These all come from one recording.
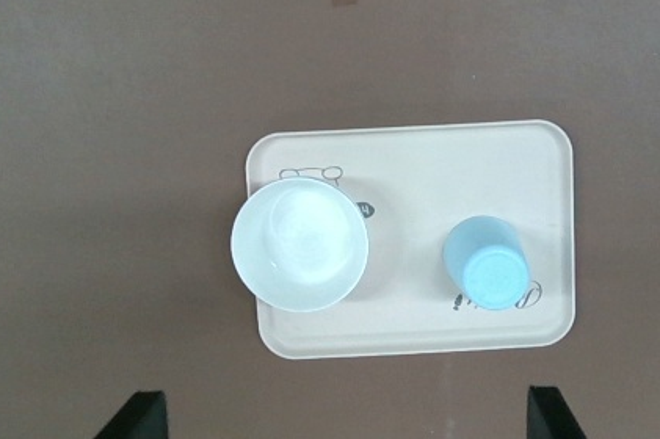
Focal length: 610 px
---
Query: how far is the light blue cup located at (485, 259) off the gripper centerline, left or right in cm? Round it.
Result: right: 9 cm
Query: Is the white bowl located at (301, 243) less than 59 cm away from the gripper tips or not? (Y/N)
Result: Y
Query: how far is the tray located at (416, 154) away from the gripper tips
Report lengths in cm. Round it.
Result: 42 cm
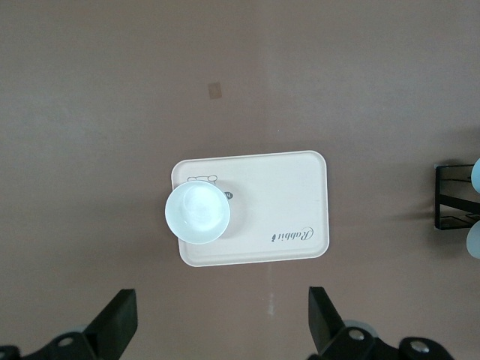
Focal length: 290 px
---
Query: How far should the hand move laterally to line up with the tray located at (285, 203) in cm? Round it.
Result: right: 10 cm
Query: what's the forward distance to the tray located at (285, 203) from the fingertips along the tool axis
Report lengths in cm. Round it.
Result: 42 cm
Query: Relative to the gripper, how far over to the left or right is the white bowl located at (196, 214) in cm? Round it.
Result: left: 8 cm
